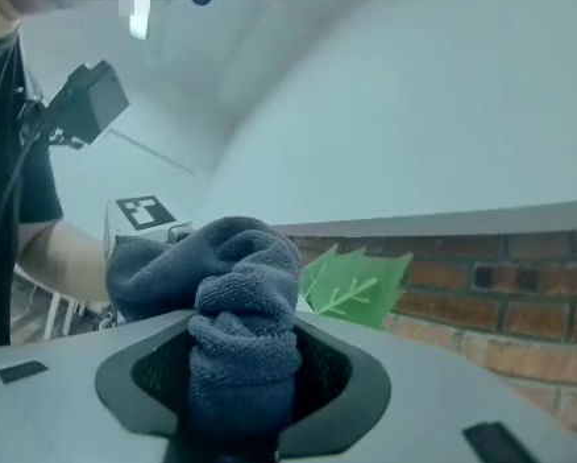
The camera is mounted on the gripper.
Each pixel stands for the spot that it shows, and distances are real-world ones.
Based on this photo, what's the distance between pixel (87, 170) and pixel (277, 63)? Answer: Approximately 247 cm.
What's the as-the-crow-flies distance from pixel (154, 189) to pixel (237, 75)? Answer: Approximately 169 cm.
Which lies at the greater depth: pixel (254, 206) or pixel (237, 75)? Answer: Pixel (237, 75).
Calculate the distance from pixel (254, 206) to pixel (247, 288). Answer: Approximately 77 cm.
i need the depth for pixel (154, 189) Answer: Approximately 197 cm.
